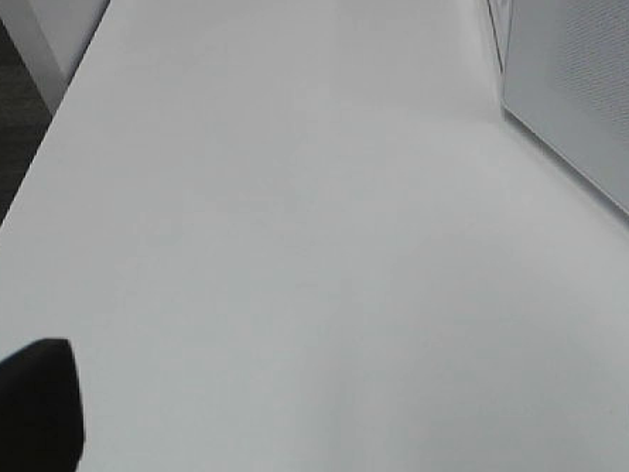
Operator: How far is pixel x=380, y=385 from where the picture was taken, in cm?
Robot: 38.7 centimeters
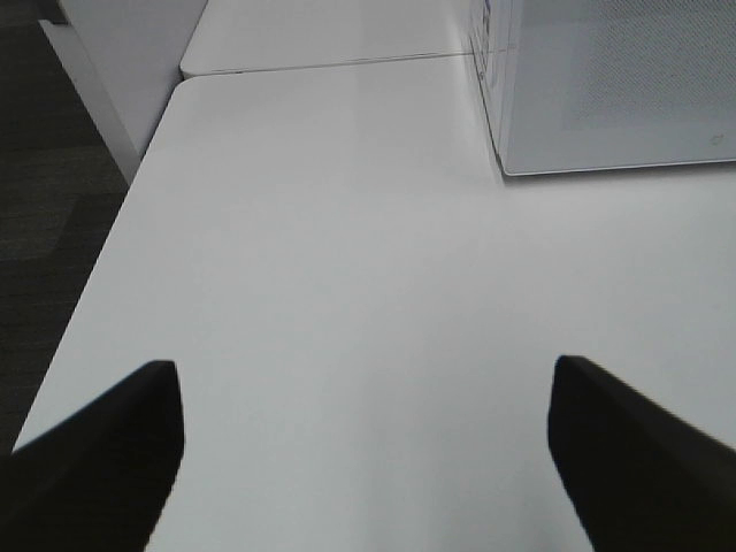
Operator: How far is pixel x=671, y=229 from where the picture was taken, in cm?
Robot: 45.4 centimeters
